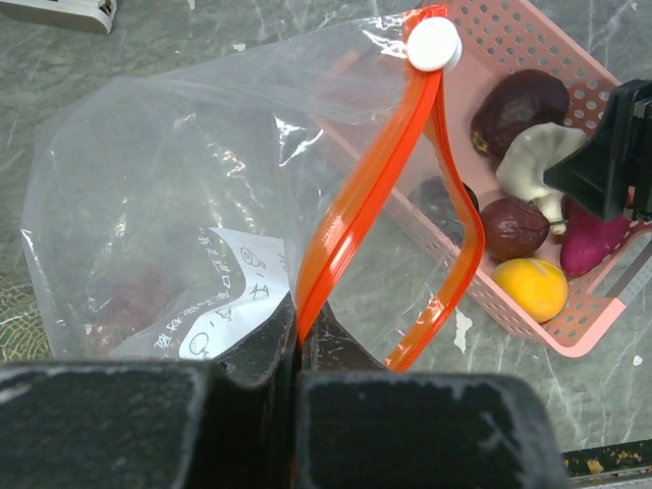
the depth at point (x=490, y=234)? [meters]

0.353 meters

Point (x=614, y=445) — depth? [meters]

0.377 meters

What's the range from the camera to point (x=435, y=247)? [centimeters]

34.8 centimeters

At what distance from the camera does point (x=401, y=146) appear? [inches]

4.6 inches

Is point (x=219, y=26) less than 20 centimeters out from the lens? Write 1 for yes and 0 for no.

0

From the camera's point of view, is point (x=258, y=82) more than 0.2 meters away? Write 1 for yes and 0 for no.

1

